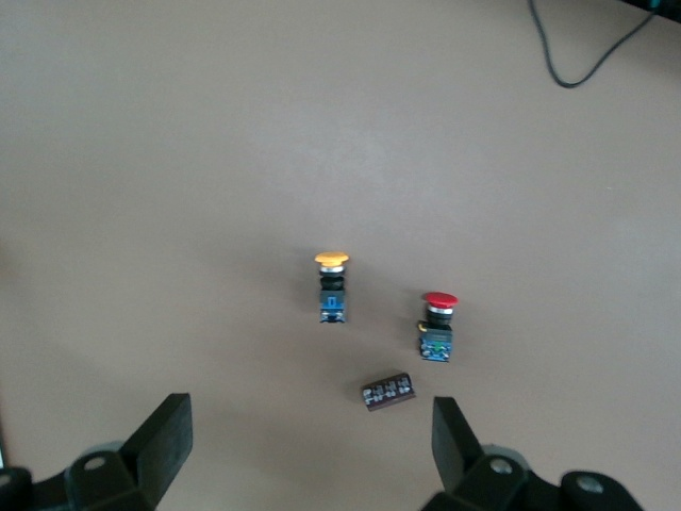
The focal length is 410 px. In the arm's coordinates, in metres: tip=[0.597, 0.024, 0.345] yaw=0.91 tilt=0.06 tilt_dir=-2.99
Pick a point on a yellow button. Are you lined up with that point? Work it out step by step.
Yellow button: at (330, 260)
Going straight down, the gripper lands at: (342, 286)
Gap right in the image ≈ -0.013 m
Gap up in the image ≈ 0.032 m
Image right, in the arm's axes = (cos(yaw), sin(yaw)) = (cos(0.91), sin(0.91)) = (0.614, 0.790)
Image up, in the arm's axes = (-sin(yaw), cos(yaw)) = (-0.790, 0.614)
Move = gap right · image right + gap up · image up = -0.013 · (0.614, 0.790) + 0.032 · (-0.790, 0.614) = (-0.033, 0.009) m
Goal = tip + move = (0.597, 0.024) + (-0.033, 0.009) = (0.564, 0.033) m
Distance to move = √((-0.033)² + 0.009²) = 0.034 m
Lined up (within 0.02 m)? 0.034 ≥ 0.02, so no
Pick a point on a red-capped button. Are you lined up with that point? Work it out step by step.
Red-capped button: at (441, 300)
Going straight down, the gripper lands at: (342, 286)
Gap right in the image ≈ 0.115 m
Gap up in the image ≈ -0.018 m
Image right, in the arm's axes = (cos(yaw), sin(yaw)) = (cos(0.91), sin(0.91)) = (0.614, 0.790)
Image up, in the arm's axes = (-sin(yaw), cos(yaw)) = (-0.790, 0.614)
Move = gap right · image right + gap up · image up = 0.115 · (0.614, 0.790) + (-0.018) · (-0.790, 0.614) = (0.085, 0.080) m
Goal = tip + move = (0.597, 0.024) + (0.085, 0.080) = (0.682, 0.104) m
Distance to move = √(0.085² + 0.080²) = 0.117 m
Lined up (within 0.02 m)? 0.117 ≥ 0.02, so no
